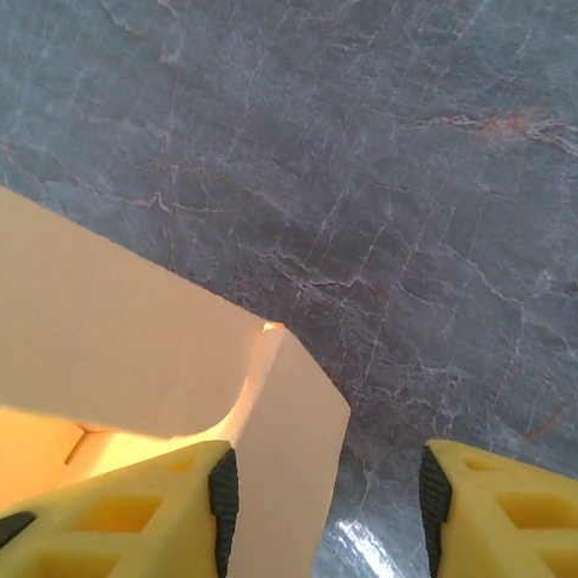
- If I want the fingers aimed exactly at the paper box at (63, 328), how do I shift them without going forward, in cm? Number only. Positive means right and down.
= [-4.4, -3.2]
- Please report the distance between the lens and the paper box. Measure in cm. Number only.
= 7.8
